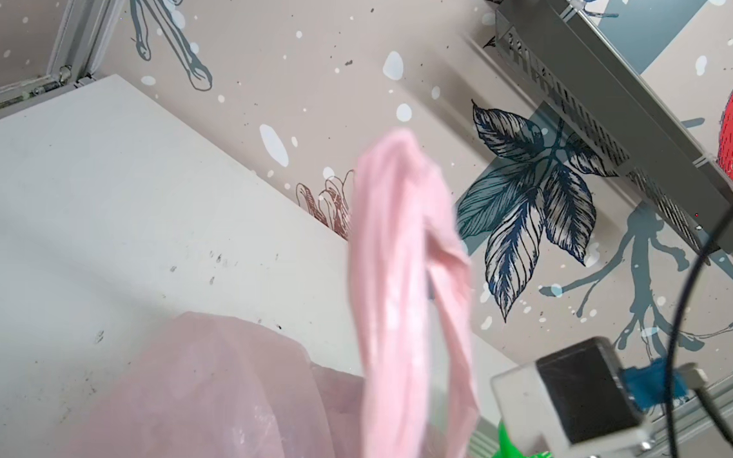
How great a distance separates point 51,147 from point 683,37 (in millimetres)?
772

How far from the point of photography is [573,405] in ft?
0.517

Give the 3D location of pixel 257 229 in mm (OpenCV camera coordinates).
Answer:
(-144, 3, 571)

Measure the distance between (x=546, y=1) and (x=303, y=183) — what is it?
1.302 feet

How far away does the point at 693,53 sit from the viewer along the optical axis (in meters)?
0.618

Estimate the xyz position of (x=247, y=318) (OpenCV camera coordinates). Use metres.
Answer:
(-0.124, 0.089, 0.444)

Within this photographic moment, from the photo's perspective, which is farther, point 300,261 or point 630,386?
point 300,261

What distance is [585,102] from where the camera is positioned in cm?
47.6

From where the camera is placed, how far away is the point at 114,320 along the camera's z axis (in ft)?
1.130

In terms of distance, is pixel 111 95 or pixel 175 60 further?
pixel 175 60

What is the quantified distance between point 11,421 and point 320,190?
1.636ft

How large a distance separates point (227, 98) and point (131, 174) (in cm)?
20.7

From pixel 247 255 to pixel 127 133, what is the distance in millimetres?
203

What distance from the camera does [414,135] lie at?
2.192ft

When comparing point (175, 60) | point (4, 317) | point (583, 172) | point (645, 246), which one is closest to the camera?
point (4, 317)

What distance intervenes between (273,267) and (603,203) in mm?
533

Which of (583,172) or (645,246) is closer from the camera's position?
(583,172)

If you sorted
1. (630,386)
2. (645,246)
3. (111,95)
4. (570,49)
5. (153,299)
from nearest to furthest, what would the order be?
(630,386)
(153,299)
(570,49)
(111,95)
(645,246)

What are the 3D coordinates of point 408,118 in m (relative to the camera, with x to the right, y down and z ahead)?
(0.061, -0.149, 0.657)

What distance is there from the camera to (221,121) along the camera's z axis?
25.75 inches

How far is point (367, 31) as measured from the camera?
0.608 m

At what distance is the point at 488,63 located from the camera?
628 mm

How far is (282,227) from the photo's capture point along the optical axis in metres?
0.614
